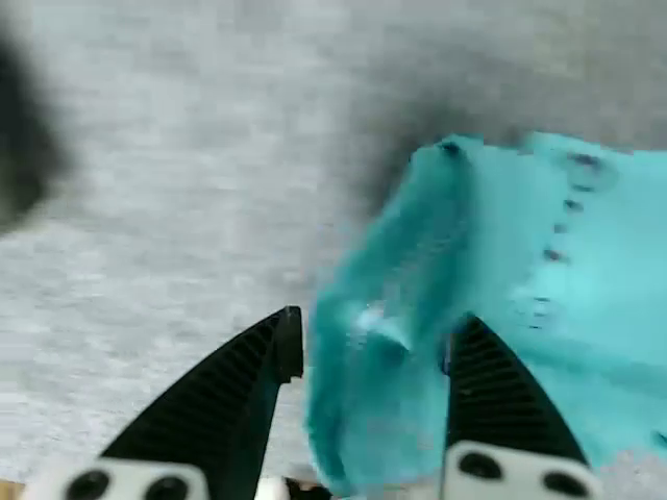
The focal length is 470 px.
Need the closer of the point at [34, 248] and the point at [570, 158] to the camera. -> the point at [570, 158]
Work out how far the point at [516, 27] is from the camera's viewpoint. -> 0.133 m
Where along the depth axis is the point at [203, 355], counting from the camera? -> 0.219 m
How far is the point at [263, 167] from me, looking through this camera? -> 0.159 m
